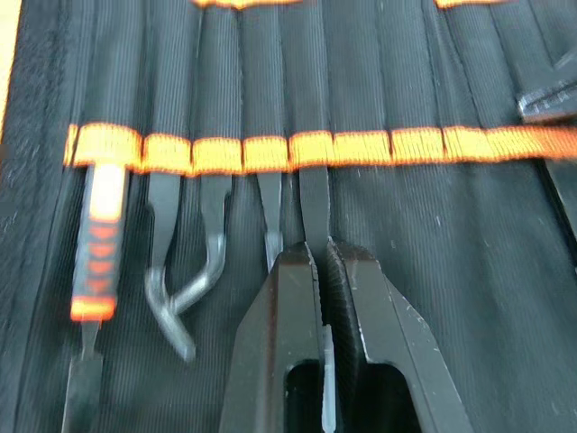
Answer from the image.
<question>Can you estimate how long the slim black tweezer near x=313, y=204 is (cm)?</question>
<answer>3.0 cm</answer>
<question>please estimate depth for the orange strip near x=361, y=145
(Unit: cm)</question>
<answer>10.8 cm</answer>
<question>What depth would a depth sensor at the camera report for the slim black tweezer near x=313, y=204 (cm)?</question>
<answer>10.2 cm</answer>
